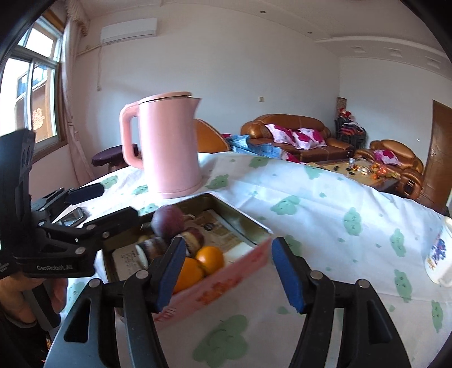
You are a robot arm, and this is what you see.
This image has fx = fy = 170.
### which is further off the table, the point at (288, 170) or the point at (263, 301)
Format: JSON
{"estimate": "point at (288, 170)"}

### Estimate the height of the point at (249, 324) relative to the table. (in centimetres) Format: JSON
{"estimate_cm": 0.0}

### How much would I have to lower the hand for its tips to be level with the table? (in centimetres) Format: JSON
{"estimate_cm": 9.3}

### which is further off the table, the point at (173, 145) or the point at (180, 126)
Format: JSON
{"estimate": "point at (180, 126)"}

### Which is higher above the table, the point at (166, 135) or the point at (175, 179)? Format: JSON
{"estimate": "point at (166, 135)"}

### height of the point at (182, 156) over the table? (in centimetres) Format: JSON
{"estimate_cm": 8.4}

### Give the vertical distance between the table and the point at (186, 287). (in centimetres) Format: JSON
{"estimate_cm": 4.5}

